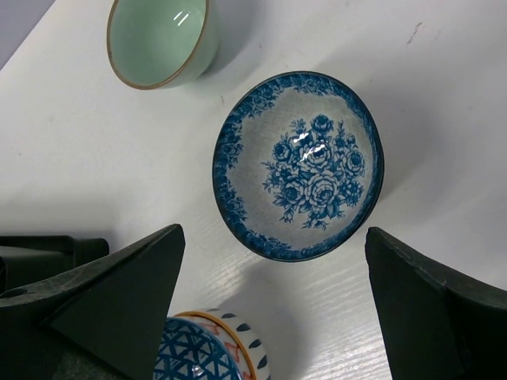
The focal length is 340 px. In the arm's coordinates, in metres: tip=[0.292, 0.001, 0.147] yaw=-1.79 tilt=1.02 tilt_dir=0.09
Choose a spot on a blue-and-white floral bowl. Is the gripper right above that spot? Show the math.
Blue-and-white floral bowl: at (298, 165)
Going straight down, the gripper lands at: (332, 227)
Offset right in the image ≈ -0.035 m
Offset up in the image ≈ 0.046 m
Image right, in the arm's axes = (cos(yaw), sin(yaw)) = (cos(-1.79), sin(-1.79)) = (-0.217, -0.976)
Image up, in the arm's axes = (-sin(yaw), cos(yaw)) = (0.976, -0.217)
Move = offset right × image right + offset up × image up = -0.035 × (-0.217, -0.976) + 0.046 × (0.976, -0.217) = (0.052, 0.024) m
Goal = tip + move = (0.292, 0.001) + (0.052, 0.024) = (0.344, 0.025) m
Length of the move = √(0.052² + 0.024²) = 0.057 m
Lined up (within 0.02 m)? 0.057 ≥ 0.02, so no
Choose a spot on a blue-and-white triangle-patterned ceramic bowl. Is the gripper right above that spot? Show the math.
Blue-and-white triangle-patterned ceramic bowl: at (195, 369)
Going straight down, the gripper lands at: (332, 227)
Offset right in the image ≈ -0.094 m
Offset up in the image ≈ -0.099 m
Image right, in the arm's axes = (cos(yaw), sin(yaw)) = (cos(-1.79), sin(-1.79)) = (-0.217, -0.976)
Image up, in the arm's axes = (-sin(yaw), cos(yaw)) = (0.976, -0.217)
Move = offset right × image right + offset up × image up = -0.094 × (-0.217, -0.976) + (-0.099) × (0.976, -0.217) = (-0.076, 0.113) m
Goal = tip + move = (0.292, 0.001) + (-0.076, 0.113) = (0.216, 0.114) m
Length of the move = √((-0.076)² + 0.113²) = 0.136 m
Lined up (within 0.02 m)? 0.136 ≥ 0.02, so no
